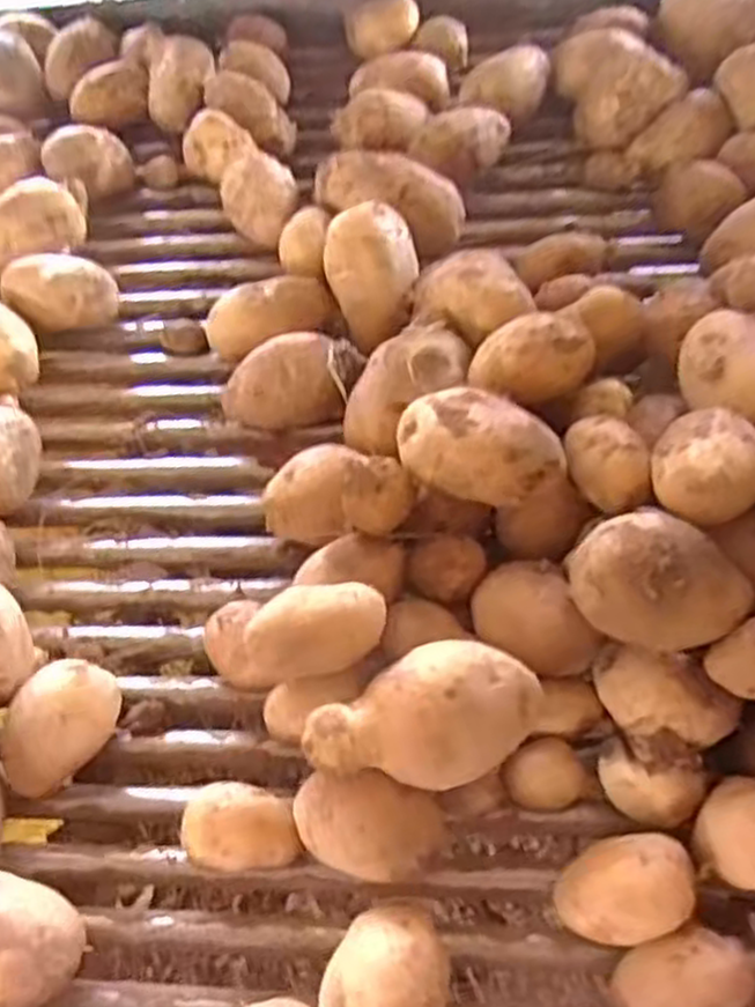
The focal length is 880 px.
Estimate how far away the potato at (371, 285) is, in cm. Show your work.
Edges: (370, 200), (370, 349)
True size ≈ 9.8 cm
Apparent size = 349 - 200 = 149 px
Depth = focal length * true size / apparent size = 880 * 9.8 / 149 = 57.9 cm
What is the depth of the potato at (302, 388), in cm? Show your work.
Edges: (226, 382), (355, 381)
True size ≈ 8.0 cm
Apparent size = sqrt((355 - 226)^2 + (382 - 381)^2) = 129 px
Depth = focal length * true size / apparent size = 880 * 8.0 / 129 = 54.6 cm
